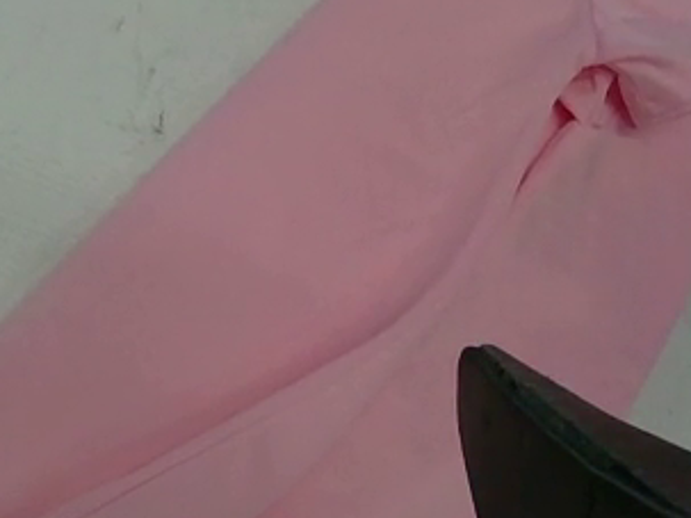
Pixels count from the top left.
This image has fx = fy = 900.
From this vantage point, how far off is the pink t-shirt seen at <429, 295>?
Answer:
375 mm
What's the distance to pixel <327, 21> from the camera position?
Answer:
395 mm
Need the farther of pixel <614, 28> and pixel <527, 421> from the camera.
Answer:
pixel <614, 28>
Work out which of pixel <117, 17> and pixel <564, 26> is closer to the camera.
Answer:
pixel <117, 17>
